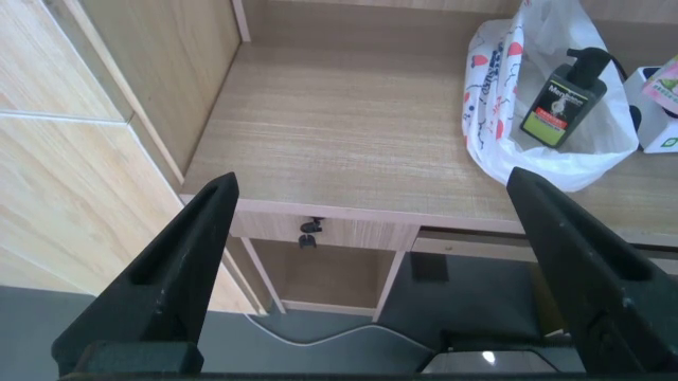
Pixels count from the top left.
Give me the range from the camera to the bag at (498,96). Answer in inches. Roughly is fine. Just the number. 17
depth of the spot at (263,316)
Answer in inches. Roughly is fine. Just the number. 39
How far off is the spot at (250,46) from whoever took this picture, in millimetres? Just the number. 585
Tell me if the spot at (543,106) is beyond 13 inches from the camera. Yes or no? Yes.
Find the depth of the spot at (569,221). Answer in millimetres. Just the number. 101
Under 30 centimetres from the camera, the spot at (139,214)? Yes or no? No.
